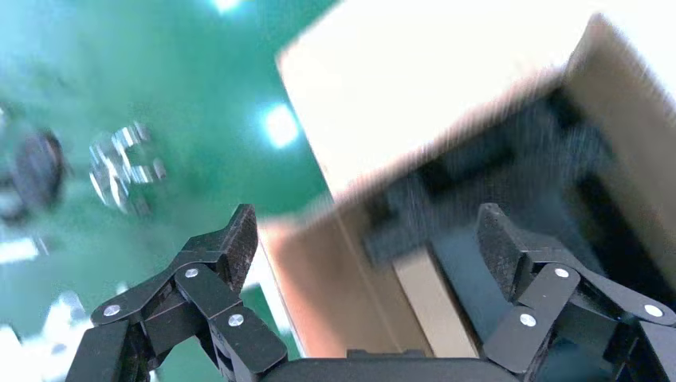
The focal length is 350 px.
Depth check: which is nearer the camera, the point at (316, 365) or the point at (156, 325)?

Of the two, the point at (316, 365) and the point at (156, 325), the one nearest the camera is the point at (316, 365).

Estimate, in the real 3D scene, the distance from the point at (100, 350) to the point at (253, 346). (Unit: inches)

The actual distance between the point at (100, 350) and the point at (253, 346) is close to 1.4in.

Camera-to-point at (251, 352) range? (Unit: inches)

The estimated depth of the point at (251, 352) from the camera is 3.1in.

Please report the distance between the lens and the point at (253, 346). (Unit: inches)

Looking through the camera, the point at (253, 346) is about 3.1in away.

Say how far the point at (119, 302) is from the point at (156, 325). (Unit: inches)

A straight line from the point at (119, 302) to the point at (156, 325) would be 0.5in long.

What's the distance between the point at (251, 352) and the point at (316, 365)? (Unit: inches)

A string stretched from the point at (251, 352) to the point at (316, 365) would measure 0.6in.

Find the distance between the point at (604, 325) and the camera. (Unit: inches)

The distance between the camera and the point at (604, 325) comes out to 3.7in.

